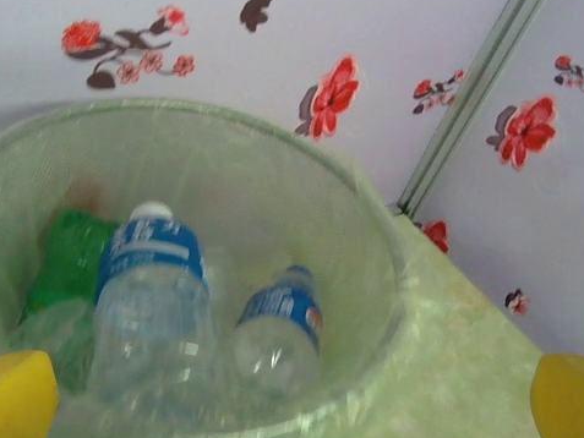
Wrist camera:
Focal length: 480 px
Prompt: Which is more close to camera, pixel (x=445, y=76) or pixel (x=47, y=236)?
Response: Pixel (x=47, y=236).

Prompt: Is pixel (x=224, y=22) set back farther from the camera than pixel (x=414, y=158)? True or false?
Response: False.

Prompt: Pixel (x=389, y=186) vs pixel (x=327, y=74): is the first one farther from the camera? True or false?
Response: True.

Prompt: How far into the scene is pixel (x=6, y=11), counting from the camera? Give it in centimeters.
Response: 33.7 centimetres.

